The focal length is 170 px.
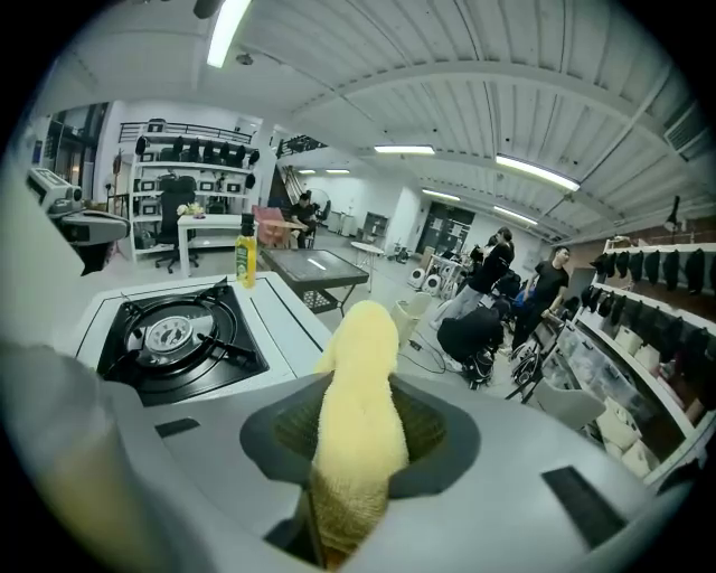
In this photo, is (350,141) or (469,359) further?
(350,141)

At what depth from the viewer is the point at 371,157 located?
12.360ft

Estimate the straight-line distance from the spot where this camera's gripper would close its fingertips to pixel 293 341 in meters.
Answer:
0.25

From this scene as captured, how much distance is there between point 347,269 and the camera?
129.2 cm

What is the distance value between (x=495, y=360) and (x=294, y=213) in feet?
13.07

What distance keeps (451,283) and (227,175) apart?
15.252ft

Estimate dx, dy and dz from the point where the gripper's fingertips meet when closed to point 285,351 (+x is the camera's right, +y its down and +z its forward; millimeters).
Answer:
(-132, 61, 177)

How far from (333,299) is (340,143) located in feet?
14.21

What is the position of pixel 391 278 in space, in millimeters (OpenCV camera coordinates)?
(636, -244, 3677)

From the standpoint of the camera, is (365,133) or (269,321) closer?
(269,321)

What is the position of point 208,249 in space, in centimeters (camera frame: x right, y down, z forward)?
(-285.9, -75.1, 247.9)

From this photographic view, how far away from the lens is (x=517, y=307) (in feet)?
8.89

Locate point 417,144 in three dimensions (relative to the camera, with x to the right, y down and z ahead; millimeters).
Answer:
(927, -2403, 2241)

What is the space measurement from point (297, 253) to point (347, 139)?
4.02 metres

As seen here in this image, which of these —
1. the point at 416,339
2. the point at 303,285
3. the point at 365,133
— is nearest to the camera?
the point at 303,285

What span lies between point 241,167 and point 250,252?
3.08m

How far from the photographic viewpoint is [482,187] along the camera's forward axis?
11.442 ft

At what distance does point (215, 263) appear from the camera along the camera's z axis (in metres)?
2.09

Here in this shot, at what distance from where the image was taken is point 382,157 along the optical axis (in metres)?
3.73

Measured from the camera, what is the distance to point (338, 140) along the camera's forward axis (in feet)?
11.20

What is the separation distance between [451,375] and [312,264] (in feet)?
5.23

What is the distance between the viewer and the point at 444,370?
146.5 cm

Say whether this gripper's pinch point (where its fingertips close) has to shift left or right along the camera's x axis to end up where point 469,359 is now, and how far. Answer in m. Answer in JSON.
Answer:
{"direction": "right", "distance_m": 1.080}

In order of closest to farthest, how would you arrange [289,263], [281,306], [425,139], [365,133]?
[281,306] → [289,263] → [425,139] → [365,133]

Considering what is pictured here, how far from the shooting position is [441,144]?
2.49 meters

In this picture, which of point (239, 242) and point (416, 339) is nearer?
point (239, 242)

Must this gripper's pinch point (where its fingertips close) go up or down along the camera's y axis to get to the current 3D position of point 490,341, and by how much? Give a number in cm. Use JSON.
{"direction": "down", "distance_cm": 47.9}
